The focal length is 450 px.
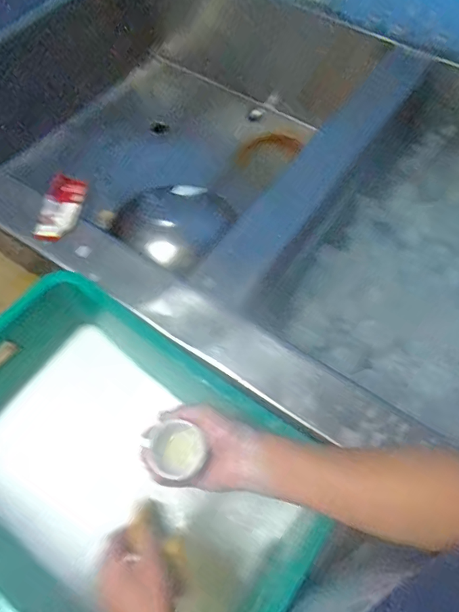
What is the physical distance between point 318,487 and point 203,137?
1.186 m

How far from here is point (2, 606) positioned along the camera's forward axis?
0.487 metres

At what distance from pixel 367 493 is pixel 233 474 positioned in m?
0.143

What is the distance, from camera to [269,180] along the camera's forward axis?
4.731ft

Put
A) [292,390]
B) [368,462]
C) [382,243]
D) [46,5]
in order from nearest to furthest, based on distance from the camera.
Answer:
1. [368,462]
2. [292,390]
3. [382,243]
4. [46,5]

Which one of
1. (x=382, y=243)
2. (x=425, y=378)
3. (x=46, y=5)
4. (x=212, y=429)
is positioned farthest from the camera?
(x=46, y=5)

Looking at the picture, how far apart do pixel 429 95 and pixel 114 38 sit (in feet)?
2.919

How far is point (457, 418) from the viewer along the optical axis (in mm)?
736

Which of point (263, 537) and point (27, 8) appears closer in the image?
point (263, 537)

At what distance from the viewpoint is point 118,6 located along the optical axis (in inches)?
47.75

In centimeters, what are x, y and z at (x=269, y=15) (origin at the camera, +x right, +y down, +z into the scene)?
(10.5, -77.1, 118.4)

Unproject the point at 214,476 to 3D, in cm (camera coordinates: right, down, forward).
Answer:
(-1.7, 19.3, 50.3)

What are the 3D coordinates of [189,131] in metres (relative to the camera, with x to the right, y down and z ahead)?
(-0.126, -0.545, 1.395)

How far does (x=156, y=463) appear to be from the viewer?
50.6 centimetres

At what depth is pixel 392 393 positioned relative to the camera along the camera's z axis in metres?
0.759

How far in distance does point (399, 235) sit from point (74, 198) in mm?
666

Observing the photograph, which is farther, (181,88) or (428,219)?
(181,88)

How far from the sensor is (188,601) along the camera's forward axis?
2.098 feet

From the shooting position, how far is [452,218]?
100.2cm

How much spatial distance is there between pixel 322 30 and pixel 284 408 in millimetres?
1005

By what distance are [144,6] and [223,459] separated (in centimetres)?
127.5

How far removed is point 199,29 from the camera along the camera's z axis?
128.3 centimetres

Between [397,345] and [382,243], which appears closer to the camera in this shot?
[397,345]
